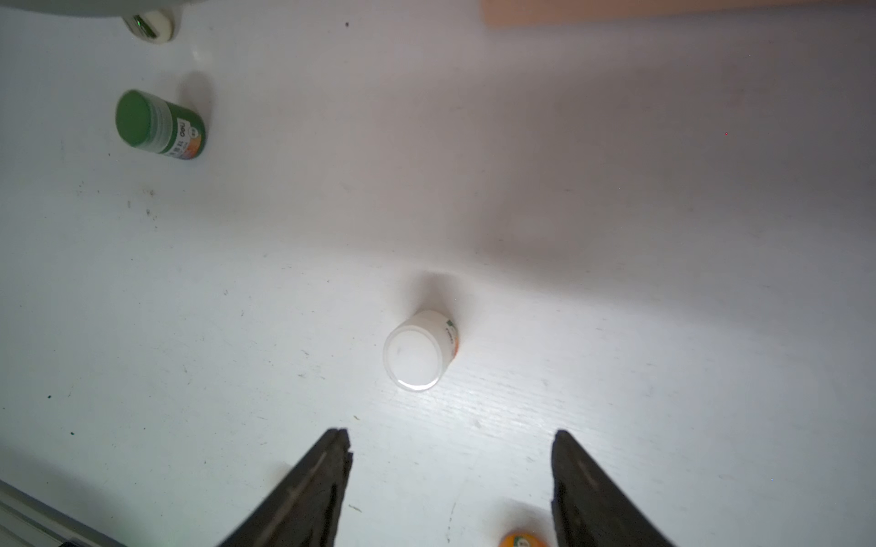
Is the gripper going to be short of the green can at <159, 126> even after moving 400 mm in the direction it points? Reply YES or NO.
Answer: NO
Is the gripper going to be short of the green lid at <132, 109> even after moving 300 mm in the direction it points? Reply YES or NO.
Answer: NO
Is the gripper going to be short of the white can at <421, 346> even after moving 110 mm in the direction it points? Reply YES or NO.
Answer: NO
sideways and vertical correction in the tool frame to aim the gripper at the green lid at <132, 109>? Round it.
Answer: Left 19 cm and up 9 cm
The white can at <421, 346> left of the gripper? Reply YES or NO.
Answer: YES
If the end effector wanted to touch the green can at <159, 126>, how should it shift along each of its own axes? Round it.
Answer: Left 18 cm, up 8 cm and forward 15 cm
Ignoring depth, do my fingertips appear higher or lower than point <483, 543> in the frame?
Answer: Higher
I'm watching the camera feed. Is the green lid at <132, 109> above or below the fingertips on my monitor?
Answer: Above
